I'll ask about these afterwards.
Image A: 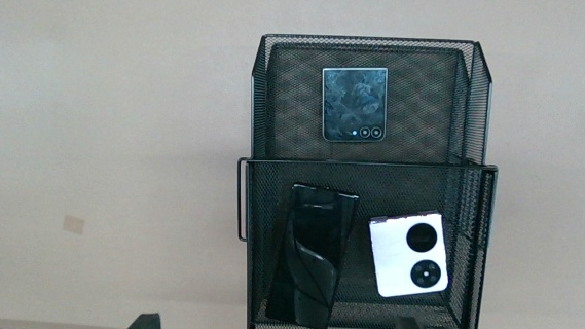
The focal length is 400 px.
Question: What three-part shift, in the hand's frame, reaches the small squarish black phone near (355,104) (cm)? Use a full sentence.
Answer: From the current fingertip position, the small squarish black phone near (355,104) is reached by moving 7.3 cm right, 11.3 cm up and 33.7 cm forward.

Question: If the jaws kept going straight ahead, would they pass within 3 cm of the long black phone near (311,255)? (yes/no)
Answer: no

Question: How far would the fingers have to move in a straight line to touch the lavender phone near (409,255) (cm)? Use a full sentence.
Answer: The gap from the gripper tips to the lavender phone near (409,255) is around 27.9 cm.

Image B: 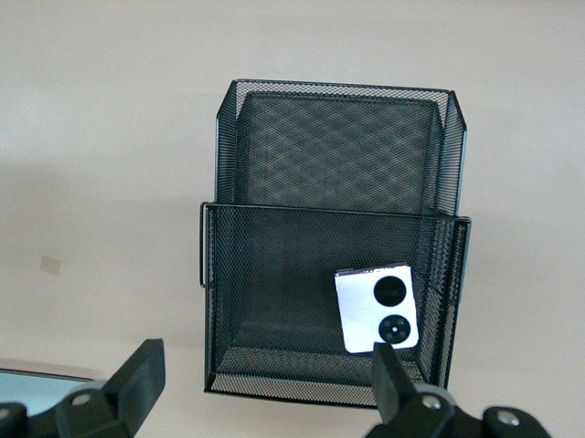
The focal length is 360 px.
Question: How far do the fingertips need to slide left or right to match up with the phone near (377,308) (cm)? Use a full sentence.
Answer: The sideways correction needed to align the end effector with the phone near (377,308) is 9.4 cm right.

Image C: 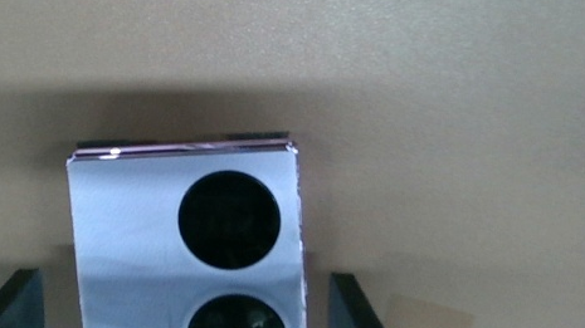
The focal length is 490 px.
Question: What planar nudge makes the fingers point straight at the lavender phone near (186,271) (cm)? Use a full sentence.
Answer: You point straight at the lavender phone near (186,271) after moving 0.0 cm left and 0.9 cm up.

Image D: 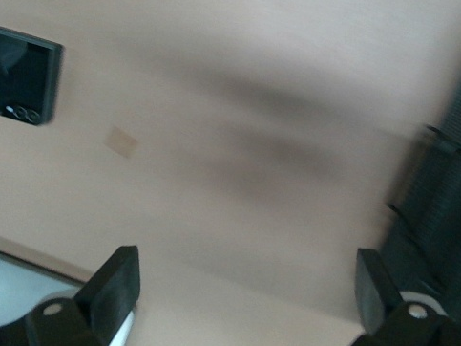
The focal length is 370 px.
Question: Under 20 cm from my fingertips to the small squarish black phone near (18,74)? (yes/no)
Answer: no

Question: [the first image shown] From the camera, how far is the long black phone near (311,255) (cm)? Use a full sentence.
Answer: From where the picture was taken, the long black phone near (311,255) is about 42.5 cm away.

